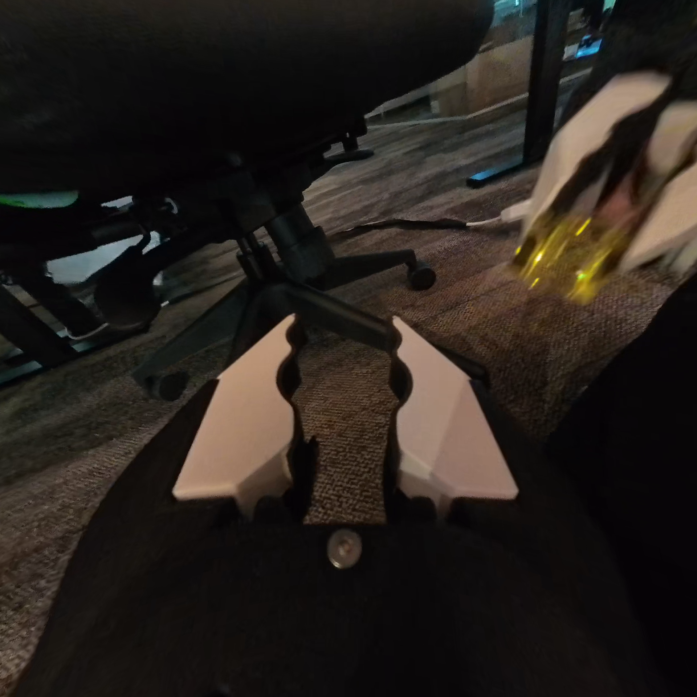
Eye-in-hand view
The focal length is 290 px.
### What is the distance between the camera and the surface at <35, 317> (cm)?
86.9 cm

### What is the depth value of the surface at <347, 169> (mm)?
2134 mm

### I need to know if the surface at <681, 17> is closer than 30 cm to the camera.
yes

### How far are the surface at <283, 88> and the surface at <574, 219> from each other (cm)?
15.6 cm

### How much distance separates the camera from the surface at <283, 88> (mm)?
155 mm

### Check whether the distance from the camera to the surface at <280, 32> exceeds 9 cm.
yes

